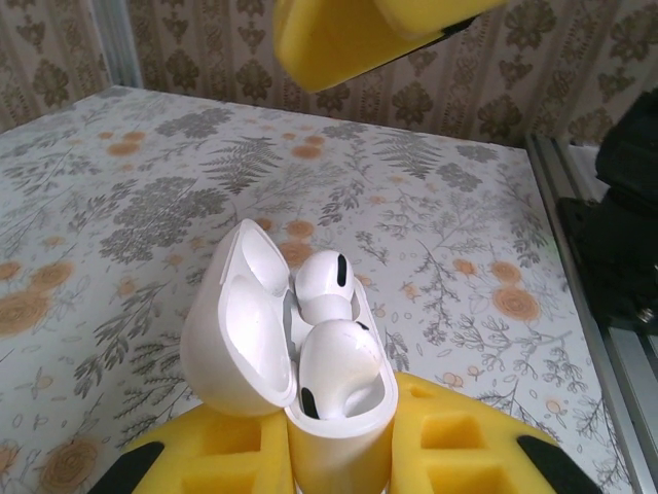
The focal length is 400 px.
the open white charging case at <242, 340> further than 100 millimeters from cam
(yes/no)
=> no
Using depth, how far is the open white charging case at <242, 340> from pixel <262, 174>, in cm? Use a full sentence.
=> From the open white charging case at <242, 340> to pixel <262, 174> it is 44.2 centimeters.
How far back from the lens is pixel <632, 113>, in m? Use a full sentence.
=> Looking through the camera, pixel <632, 113> is about 0.323 meters away.
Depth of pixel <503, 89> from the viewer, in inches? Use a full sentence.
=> The z-distance from the camera to pixel <503, 89> is 24.1 inches.
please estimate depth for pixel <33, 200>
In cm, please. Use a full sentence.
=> From where the picture was taken, pixel <33, 200> is about 41.7 centimeters away.
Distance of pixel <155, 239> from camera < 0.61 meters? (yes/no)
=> yes
